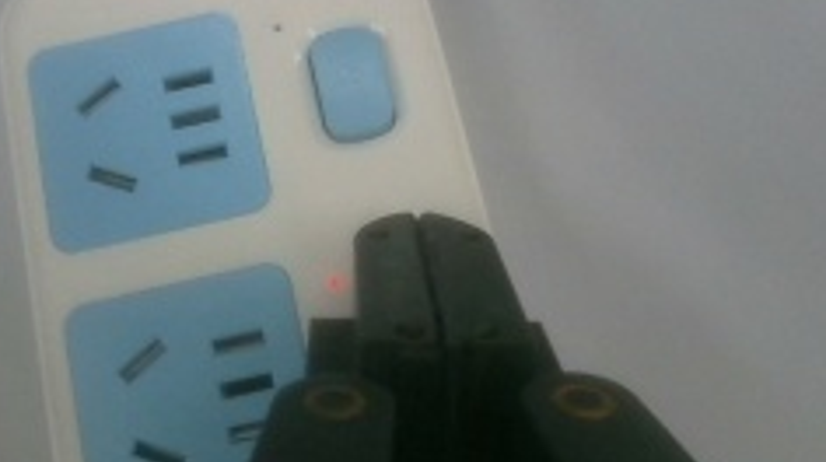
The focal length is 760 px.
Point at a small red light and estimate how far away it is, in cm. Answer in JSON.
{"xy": [334, 281], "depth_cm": 11.2}
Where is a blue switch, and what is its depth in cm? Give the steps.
Location: (351, 82)
Endpoints: (339, 28), (366, 137)
Size in pixels = √((366 - 339)² + (137 - 28)²) = 112 px
Physical size ≈ 1.8 cm
Distance from the camera = focal length · physical size / size in pixels = 760 · 1.8 / 112 = 12.2 cm
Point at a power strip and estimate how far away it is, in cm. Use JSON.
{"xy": [187, 138], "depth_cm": 11.8}
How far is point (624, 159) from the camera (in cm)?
14.8
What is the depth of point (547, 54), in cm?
15.2
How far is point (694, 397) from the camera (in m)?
0.14
